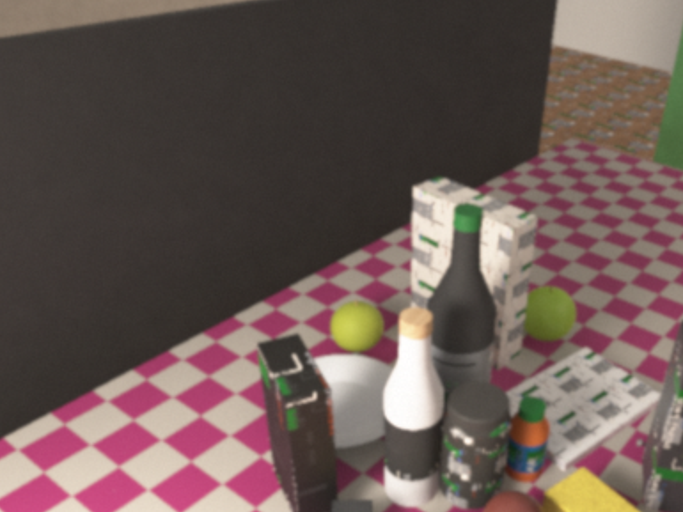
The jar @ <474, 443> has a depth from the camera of 686 mm.
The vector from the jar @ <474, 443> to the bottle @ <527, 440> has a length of 86 mm.
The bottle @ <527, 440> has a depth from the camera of 736 mm.
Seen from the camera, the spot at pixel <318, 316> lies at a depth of 1077 mm.
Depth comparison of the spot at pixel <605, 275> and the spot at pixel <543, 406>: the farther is the spot at pixel <605, 275>.
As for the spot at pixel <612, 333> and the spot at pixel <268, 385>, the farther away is the spot at pixel <612, 333>.
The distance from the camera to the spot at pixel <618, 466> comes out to 777 mm.
